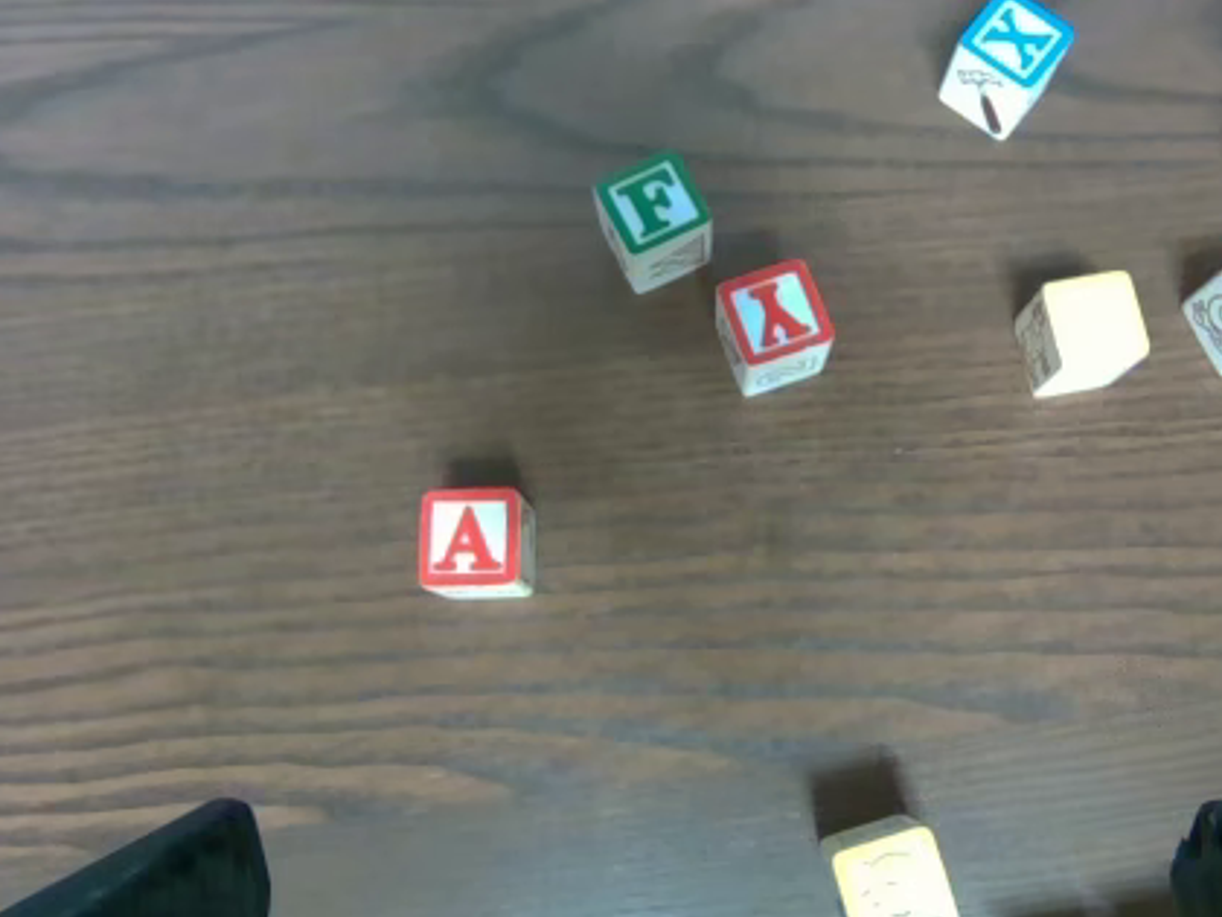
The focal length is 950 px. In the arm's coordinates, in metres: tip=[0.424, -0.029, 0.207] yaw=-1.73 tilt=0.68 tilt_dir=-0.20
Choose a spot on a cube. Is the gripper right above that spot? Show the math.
Cube: at (469, 542)
Spot straight below the gripper: (689, 774)
Gap right in the image ≈ -0.067 m
Gap up in the image ≈ 0.069 m
Image right, in the arm's axes = (cos(yaw), sin(yaw)) = (cos(-1.73), sin(-1.73)) = (-0.159, -0.987)
Image up, in the arm's axes = (-sin(yaw), cos(yaw)) = (0.987, -0.159)
Move = gap right × image right + gap up × image up = -0.067 × (-0.159, -0.987) + 0.069 × (0.987, -0.159) = (0.079, 0.055) m
Goal = tip + move = (0.424, -0.029) + (0.079, 0.055) = (0.503, 0.026) m
Distance to move = √(0.079² + 0.055²) = 0.096 m
Lined up (within 0.02 m)? 0.096 ≥ 0.02, so no
